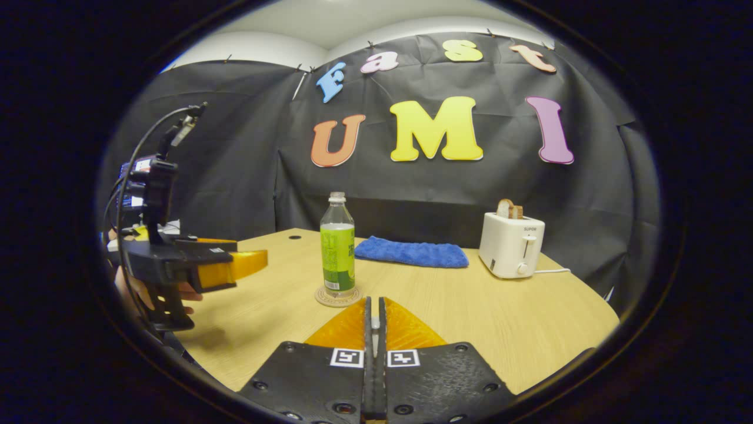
Q1. If a laser pointer held at the white toaster put its dot on the bottle at (x=336, y=227), in which direction across the image was it shining, left or right?
A1. left

Q2. From the camera's view, which of the two is not the leftmost: the bottle at (x=336, y=227) or the white toaster?
A2. the white toaster

